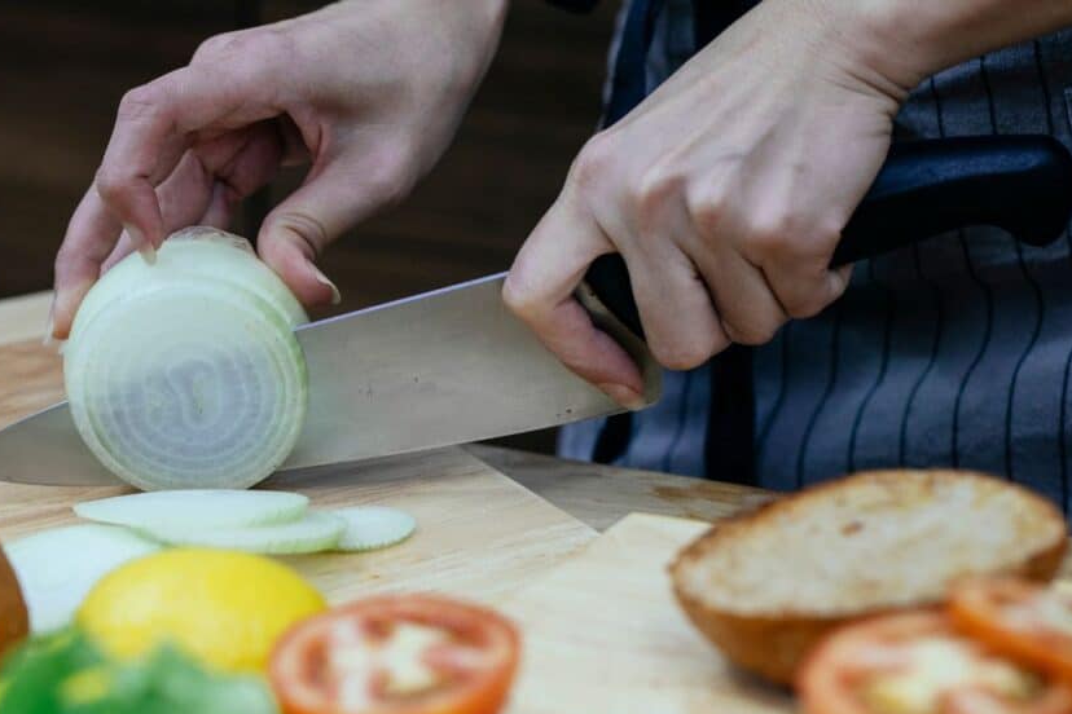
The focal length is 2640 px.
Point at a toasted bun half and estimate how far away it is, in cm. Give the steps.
Location: (857, 559)
Opposite edges: (682, 602), (1053, 507)
Span in the image = √((1053 − 682)² + (602 − 507)²) = 383 px
Physical span ≈ 8.9 cm
Distance from the camera = focal length × physical span / span in the image = 2640 × 8.9 / 383 = 61.3 cm
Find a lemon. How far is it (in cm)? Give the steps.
Location: (198, 607)
Opposite edges: (79, 609), (323, 604)
Span in the image = √((323 − 79)² + (609 − 604)²) = 244 px
Physical span ≈ 5.8 cm
Distance from the camera = focal length × physical span / span in the image = 2640 × 5.8 / 244 = 62.8 cm
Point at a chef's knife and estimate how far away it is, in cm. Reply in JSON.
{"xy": [513, 375], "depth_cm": 81.2}
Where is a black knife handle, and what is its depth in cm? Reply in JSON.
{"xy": [926, 203], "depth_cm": 76.0}
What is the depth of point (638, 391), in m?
0.808
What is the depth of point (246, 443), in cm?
79.6
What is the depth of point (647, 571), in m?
0.678
